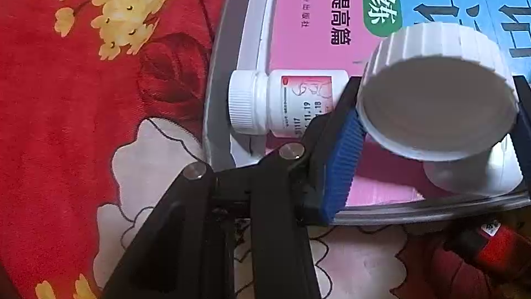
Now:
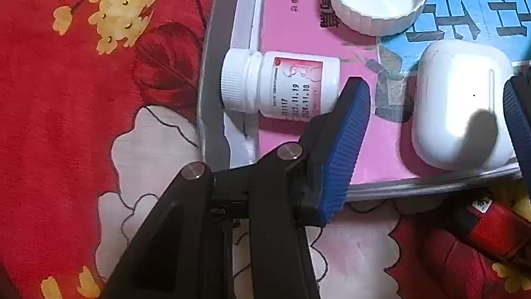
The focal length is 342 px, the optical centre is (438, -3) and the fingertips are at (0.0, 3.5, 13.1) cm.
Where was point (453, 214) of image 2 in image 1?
[460, 236]
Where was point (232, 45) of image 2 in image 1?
[239, 61]
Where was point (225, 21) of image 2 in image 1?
[233, 34]
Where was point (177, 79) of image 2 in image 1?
[183, 92]
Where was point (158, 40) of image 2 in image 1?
[164, 50]
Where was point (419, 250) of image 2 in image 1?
[426, 271]
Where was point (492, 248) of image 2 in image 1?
[499, 269]
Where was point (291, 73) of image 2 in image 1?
[300, 91]
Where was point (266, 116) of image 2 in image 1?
[277, 136]
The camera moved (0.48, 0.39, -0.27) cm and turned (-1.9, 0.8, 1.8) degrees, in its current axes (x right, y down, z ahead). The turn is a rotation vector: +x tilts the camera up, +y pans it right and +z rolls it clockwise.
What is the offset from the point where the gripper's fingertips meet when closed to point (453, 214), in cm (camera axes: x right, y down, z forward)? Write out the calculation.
Match in image 1: (460, 236)
Lens distortion: too large to triangulate
Depth: about 12.4 cm
Right of the camera: about 0.6 cm
Down from the camera: about 9.2 cm
Offset = (right, down, depth) - fingertips = (0.6, 9.2, 12.4) - (0.0, 3.5, 13.1) = (0.6, 5.7, -0.7) cm
Would the fingertips close on that exact spot? no
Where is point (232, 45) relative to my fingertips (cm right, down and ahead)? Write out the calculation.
Match in image 1: (239, 61)
Lens distortion: too large to triangulate
Depth: about 12.7 cm
Right of the camera: about -8.9 cm
Down from the camera: about 2.1 cm
Offset = (right, down, depth) - fingertips = (-8.9, 2.1, 12.7) - (0.0, 3.5, 13.1) = (-8.9, -1.4, -0.4) cm
Would the fingertips close on that exact spot? no
